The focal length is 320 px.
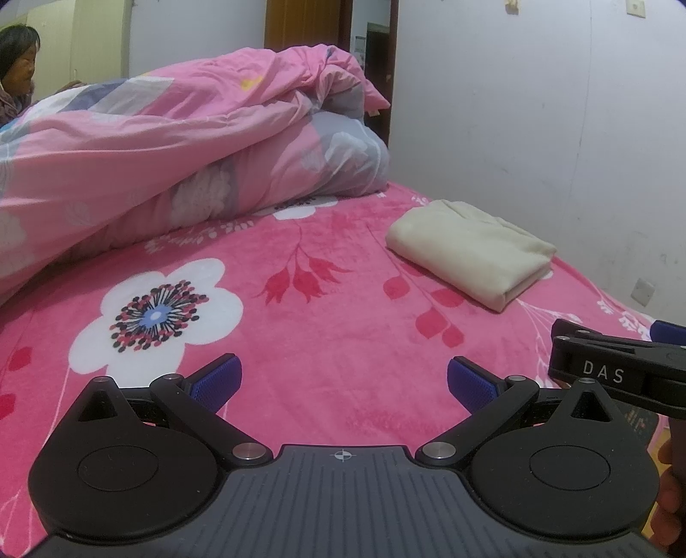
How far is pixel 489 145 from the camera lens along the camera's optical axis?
4.296ft

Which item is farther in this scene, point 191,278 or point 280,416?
point 191,278

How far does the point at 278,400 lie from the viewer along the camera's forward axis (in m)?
0.288

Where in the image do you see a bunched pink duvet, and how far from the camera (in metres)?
[163, 155], 0.393 metres

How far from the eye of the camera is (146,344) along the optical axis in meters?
0.330

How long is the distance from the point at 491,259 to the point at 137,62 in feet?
8.067

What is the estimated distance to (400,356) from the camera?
34.5cm

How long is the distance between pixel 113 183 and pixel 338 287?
371 millimetres

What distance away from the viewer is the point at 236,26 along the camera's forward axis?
170.3 cm

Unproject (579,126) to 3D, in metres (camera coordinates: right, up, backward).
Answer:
(0.918, 0.615, -0.895)

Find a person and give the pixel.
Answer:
(17, 65)

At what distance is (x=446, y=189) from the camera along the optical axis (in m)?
1.631

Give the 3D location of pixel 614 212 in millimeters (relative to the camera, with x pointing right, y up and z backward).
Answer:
(1019, 271, -871)

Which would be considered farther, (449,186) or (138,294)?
(449,186)

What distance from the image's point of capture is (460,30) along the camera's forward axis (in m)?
1.183

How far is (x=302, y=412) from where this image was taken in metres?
0.278

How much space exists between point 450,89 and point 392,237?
135.9 centimetres

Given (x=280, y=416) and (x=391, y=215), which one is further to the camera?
(x=391, y=215)

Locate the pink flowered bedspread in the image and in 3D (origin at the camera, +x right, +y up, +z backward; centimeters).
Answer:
[300,309], at (-5.5, -3.2, -40.6)

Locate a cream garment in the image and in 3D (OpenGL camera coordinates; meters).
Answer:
(470, 251), at (0.187, 0.048, -0.451)

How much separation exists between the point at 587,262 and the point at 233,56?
4.559 feet
